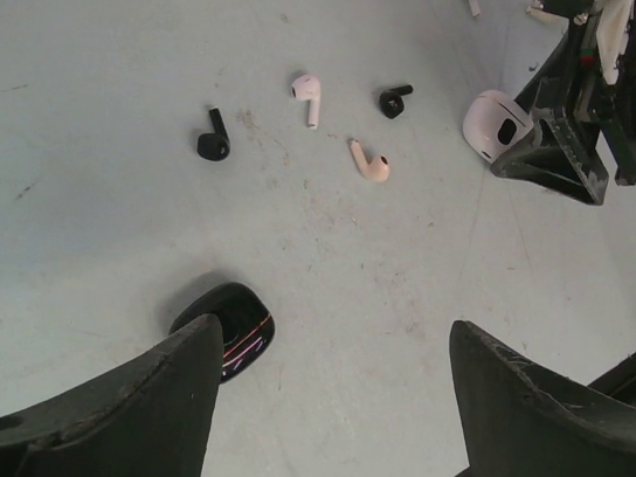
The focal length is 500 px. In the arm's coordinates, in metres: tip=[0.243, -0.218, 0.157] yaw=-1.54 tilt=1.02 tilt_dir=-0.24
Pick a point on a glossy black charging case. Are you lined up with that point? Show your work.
Glossy black charging case: at (235, 323)
Spot straight below the gripper: (236, 323)
Offset right in the image ≈ -0.001 m
Offset up in the image ≈ -0.001 m
Image right, in the arm's axes = (cos(yaw), sin(yaw)) = (cos(-1.54), sin(-1.54)) = (0.031, -1.000)
Image up, in the arm's axes = (-sin(yaw), cos(yaw)) = (1.000, 0.031)
Move = offset right * image right + offset up * image up = -0.001 * (0.031, -1.000) + (-0.001) * (1.000, 0.031) = (-0.001, 0.001) m
Target = tip + move = (0.243, -0.218) + (-0.001, 0.001) = (0.242, -0.217) m
Length of the move = sqrt((-0.001)^2 + 0.001^2) = 0.001 m
Lined up (within 0.02 m)? 0.001 < 0.02, so yes
